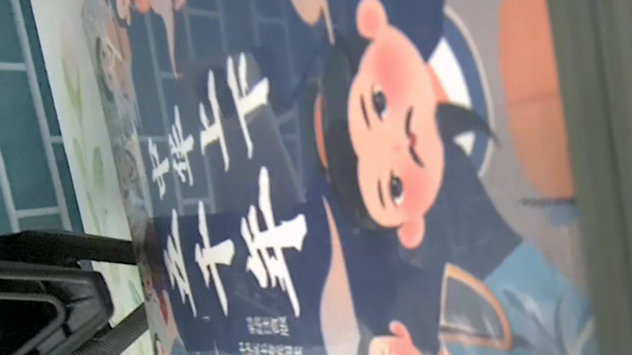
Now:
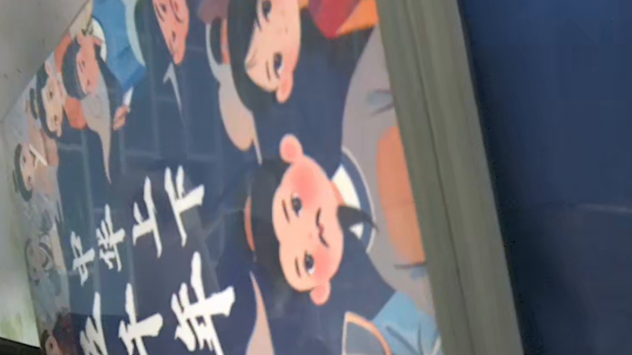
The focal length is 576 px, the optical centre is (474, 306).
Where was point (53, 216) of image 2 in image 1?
[132, 120]
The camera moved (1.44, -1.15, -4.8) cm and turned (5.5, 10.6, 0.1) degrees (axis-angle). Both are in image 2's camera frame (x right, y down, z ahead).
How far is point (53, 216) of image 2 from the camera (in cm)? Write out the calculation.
Match in image 1: (132, 120)
Lens distortion: small, but non-square pixels can throw off triangulation
Estimated depth ~ 23.1 cm
